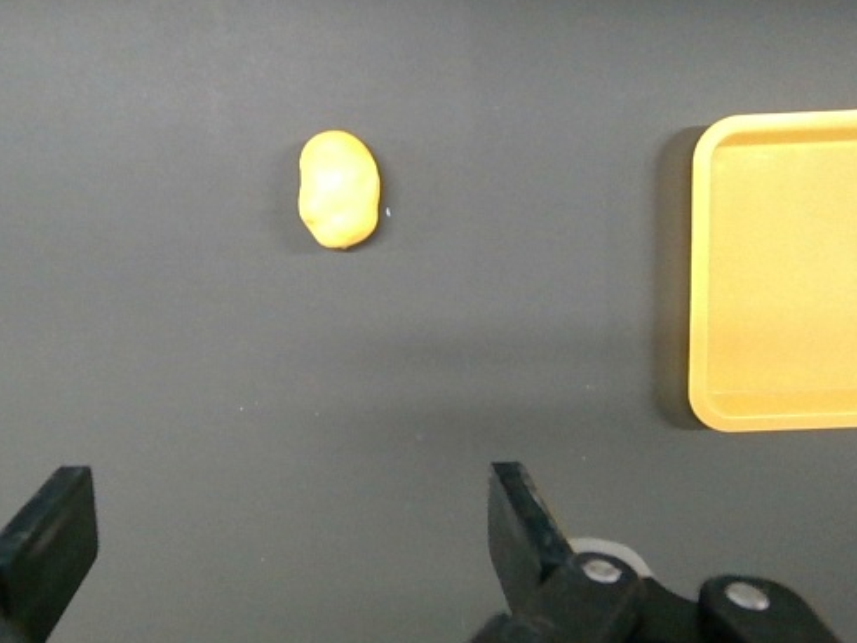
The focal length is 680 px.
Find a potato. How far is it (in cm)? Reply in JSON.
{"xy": [337, 192], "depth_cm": 53.0}
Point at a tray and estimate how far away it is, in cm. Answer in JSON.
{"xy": [800, 272], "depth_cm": 57.0}
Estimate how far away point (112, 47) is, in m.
0.56
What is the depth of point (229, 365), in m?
0.59
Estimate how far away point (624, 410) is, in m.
0.59
